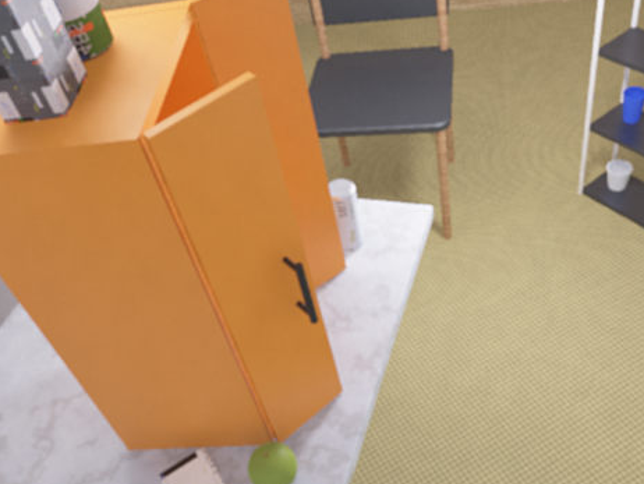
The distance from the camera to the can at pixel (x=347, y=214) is 122.1cm.
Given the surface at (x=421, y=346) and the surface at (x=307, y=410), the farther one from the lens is the surface at (x=421, y=346).
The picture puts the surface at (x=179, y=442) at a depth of 105.0cm.
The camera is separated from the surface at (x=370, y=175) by 254.7cm.
